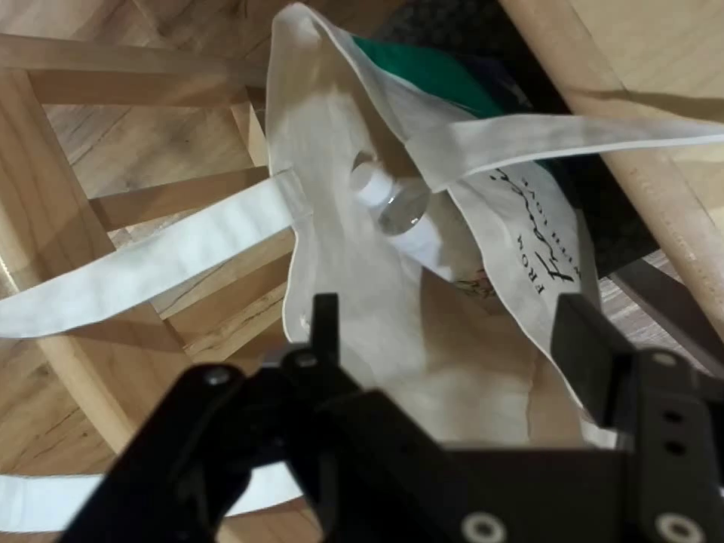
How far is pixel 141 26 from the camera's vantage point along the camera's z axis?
1.139m

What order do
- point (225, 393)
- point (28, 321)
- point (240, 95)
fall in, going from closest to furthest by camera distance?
point (225, 393) → point (28, 321) → point (240, 95)

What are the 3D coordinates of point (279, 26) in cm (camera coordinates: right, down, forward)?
(-4.7, -14.0, 31.5)

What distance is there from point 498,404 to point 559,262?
137 millimetres

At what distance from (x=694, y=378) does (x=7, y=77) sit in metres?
0.373

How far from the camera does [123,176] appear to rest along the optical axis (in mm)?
1245

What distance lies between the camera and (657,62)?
0.305m

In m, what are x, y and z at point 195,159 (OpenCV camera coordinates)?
(-0.366, -0.246, 1.208)

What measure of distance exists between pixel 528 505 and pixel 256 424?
0.055m

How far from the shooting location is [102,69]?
0.387 metres

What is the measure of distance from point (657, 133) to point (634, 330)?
104.2 cm

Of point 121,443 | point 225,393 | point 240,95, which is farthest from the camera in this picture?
point 240,95

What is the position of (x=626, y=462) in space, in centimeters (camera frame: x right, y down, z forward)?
(4.5, 3.3, 9.6)

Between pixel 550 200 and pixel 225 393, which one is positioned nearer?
pixel 225 393

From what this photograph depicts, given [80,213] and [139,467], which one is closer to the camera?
[139,467]

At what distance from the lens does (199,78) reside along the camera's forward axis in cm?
49.7

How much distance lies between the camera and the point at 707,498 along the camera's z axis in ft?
0.252

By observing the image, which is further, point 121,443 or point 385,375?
point 385,375

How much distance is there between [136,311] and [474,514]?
312mm

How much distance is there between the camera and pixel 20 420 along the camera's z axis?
1.221 metres

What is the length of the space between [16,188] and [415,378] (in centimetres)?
30.6

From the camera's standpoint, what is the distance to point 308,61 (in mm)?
318

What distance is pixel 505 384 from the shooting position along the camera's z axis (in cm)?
46.4
